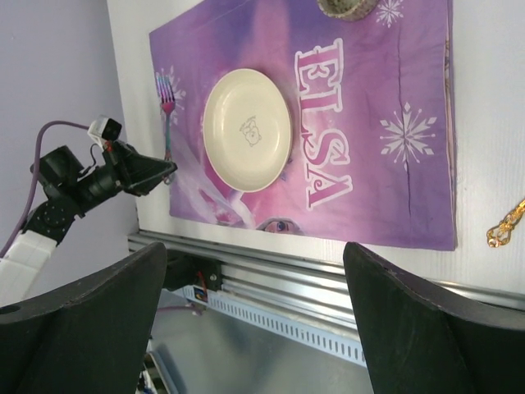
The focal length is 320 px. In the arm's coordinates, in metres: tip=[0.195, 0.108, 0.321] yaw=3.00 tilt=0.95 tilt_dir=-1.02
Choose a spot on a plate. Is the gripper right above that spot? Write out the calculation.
Plate: at (247, 125)
Going straight down, the gripper lands at: (428, 181)
Gap right in the picture: about -0.290 m
Gap up in the picture: about 0.067 m
Picture right, in the arm's axes = (cos(yaw), sin(yaw)) = (cos(3.00), sin(3.00)) = (-0.990, 0.141)
Picture up, in the arm's axes = (-sin(yaw), cos(yaw)) = (-0.141, -0.990)
Move = gap right * picture right + gap up * picture up = -0.290 * (-0.990, 0.141) + 0.067 * (-0.141, -0.990) = (0.278, -0.107) m
Goal = tip + move = (0.195, 0.108) + (0.278, -0.107) = (0.473, 0.001) m
Distance to move = sqrt(0.278^2 + (-0.107)^2) = 0.298 m
Lined up (within 0.02 m)? 0.298 >= 0.02, so no
